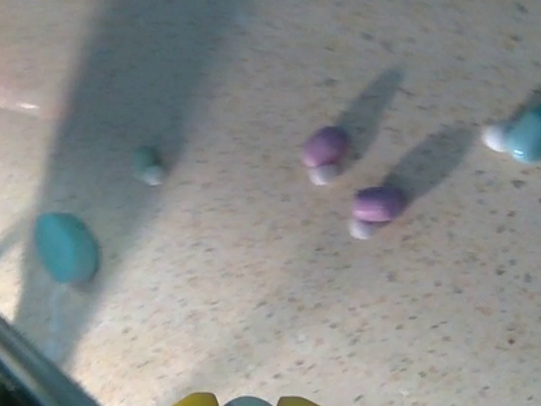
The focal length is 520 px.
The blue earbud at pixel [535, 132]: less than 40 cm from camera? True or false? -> True
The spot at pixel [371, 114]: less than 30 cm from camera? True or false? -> True
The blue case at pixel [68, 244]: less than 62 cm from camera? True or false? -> True
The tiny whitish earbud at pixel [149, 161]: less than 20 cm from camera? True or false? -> False
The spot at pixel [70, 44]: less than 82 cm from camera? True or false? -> True
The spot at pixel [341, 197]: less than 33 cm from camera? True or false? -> True
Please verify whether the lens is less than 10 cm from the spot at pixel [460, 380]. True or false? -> False
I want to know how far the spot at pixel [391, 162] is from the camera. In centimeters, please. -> 23.4
